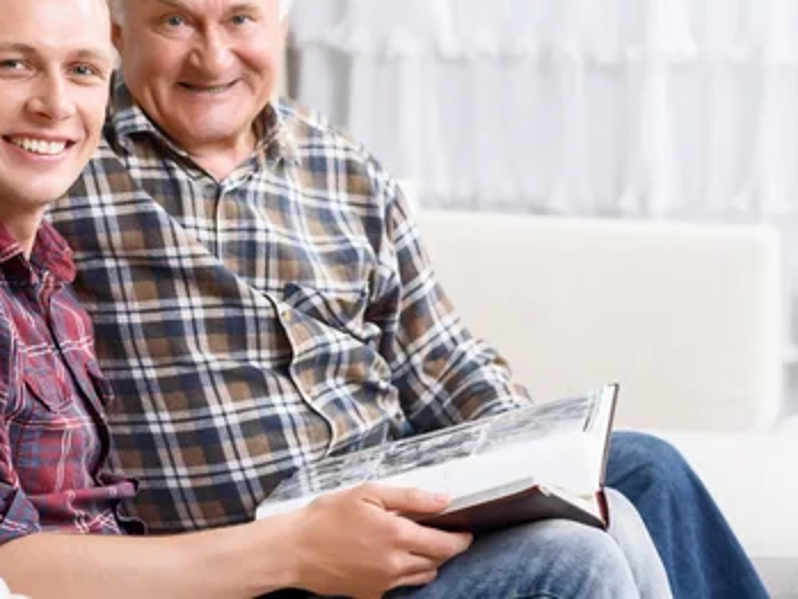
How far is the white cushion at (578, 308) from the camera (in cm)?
315.8
